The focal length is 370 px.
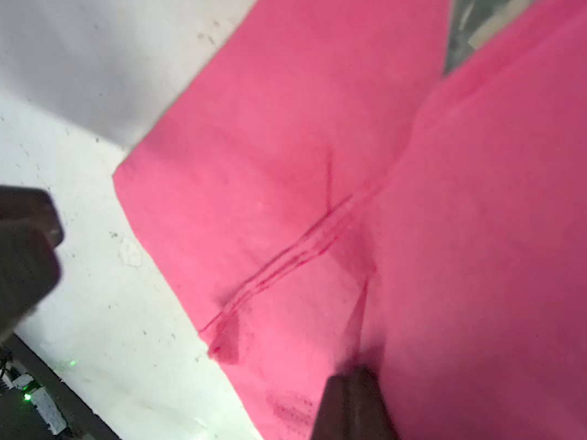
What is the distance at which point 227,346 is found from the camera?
128 millimetres

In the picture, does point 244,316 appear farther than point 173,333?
No

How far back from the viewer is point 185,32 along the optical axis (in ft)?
0.281

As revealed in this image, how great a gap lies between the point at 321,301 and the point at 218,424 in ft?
0.363

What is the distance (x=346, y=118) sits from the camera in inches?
2.58

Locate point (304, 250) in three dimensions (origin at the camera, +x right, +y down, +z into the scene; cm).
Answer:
(0.3, 0.6, 8.7)

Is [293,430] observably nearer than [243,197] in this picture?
No

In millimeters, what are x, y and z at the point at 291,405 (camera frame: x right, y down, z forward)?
(0, 52, 120)

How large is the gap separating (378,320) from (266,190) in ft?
0.120

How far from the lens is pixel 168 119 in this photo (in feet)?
0.322

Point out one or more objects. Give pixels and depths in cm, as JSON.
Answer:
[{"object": "napkin", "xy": [311, 120], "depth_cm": 7.0}]

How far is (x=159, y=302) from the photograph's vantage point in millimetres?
158

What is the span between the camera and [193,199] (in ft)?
0.348

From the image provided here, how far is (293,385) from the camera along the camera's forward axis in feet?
0.372

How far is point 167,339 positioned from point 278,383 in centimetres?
6.8

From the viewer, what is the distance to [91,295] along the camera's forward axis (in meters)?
0.201

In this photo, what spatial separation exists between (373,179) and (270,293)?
46mm
